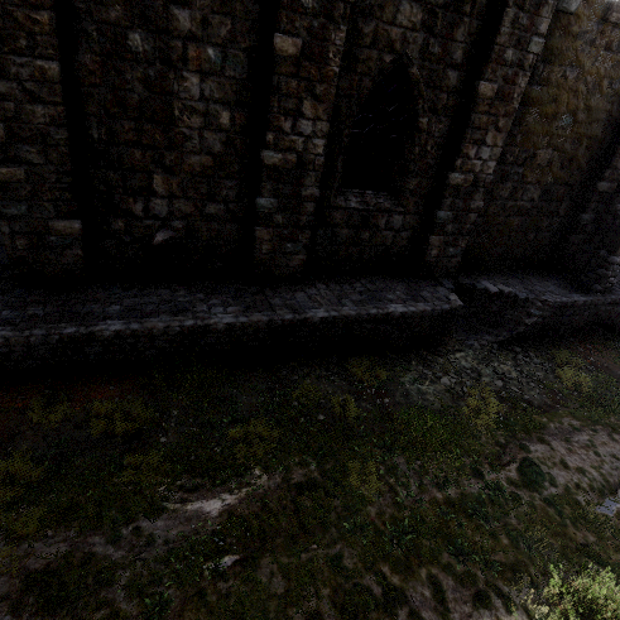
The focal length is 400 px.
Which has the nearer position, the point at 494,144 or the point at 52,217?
the point at 52,217

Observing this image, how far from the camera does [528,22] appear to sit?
8.16 metres

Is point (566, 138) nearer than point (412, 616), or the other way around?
point (412, 616)

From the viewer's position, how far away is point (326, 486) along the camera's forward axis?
254 inches

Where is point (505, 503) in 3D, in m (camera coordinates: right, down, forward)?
(3.16, 3.11, 6.95)

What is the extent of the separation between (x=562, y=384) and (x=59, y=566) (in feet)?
34.8

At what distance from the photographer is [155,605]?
4.74 meters

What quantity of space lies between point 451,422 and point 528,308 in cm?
498

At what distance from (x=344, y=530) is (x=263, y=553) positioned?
119cm

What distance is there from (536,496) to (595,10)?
1038 centimetres

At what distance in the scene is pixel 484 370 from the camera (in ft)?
33.0

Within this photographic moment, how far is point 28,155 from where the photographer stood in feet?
21.5

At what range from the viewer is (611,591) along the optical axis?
578cm

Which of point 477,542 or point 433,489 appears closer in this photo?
point 477,542

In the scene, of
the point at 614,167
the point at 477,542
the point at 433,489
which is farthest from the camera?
the point at 614,167

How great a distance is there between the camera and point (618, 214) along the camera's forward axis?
1316 cm

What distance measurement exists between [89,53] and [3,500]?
6.76 metres

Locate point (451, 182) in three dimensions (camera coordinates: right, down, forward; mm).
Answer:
(3402, -3114, 9688)

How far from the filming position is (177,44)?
258 inches

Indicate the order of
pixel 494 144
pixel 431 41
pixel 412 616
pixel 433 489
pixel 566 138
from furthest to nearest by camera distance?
1. pixel 566 138
2. pixel 494 144
3. pixel 431 41
4. pixel 433 489
5. pixel 412 616

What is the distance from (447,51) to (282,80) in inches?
148

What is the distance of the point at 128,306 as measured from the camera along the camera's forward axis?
7925mm

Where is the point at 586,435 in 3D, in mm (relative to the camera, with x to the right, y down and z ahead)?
(5675, 2533, 8751)
